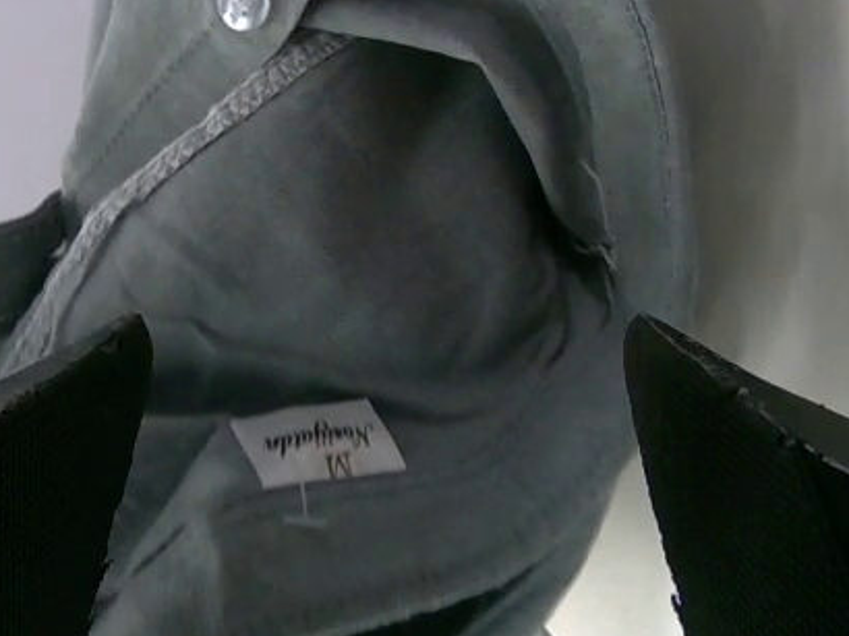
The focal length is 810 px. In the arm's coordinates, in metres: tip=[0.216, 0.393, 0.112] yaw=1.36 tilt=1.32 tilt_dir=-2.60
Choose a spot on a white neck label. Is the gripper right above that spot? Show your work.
White neck label: pixel (319, 444)
Going straight down, the gripper lands at: (789, 297)
Error right in the image ≈ -0.011 m
Error up in the image ≈ -0.025 m
Image right, in the arm's axes = (cos(yaw), sin(yaw)) = (cos(1.36), sin(1.36)) = (0.209, 0.978)
Image up, in the arm's axes = (-sin(yaw), cos(yaw)) = (-0.978, 0.209)
Move = error right * image right + error up * image up = -0.011 * (0.209, 0.978) + (-0.025) * (-0.978, 0.209) = (0.022, -0.016) m
Goal = tip + move = (0.216, 0.393) + (0.022, -0.016) = (0.238, 0.377) m
Distance to move = sqrt(0.022^2 + (-0.016)^2) = 0.027 m
Lined up (within 0.02 m)? 0.027 >= 0.02, so no
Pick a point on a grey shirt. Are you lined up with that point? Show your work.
Grey shirt: pixel (367, 233)
Going straight down, the gripper lands at: (789, 297)
Error right in the image ≈ -0.026 m
Error up in the image ≈ 0.015 m
Image right, in the arm's axes = (cos(yaw), sin(yaw)) = (cos(1.36), sin(1.36)) = (0.209, 0.978)
Image up, in the arm's axes = (-sin(yaw), cos(yaw)) = (-0.978, 0.209)
Move = error right * image right + error up * image up = -0.026 * (0.209, 0.978) + 0.015 * (-0.978, 0.209) = (-0.020, -0.022) m
Goal = tip + move = (0.216, 0.393) + (-0.020, -0.022) = (0.196, 0.371) m
Distance to move = sqrt((-0.020)^2 + (-0.022)^2) = 0.030 m
Lined up (within 0.02 m)? 0.030 >= 0.02, so no
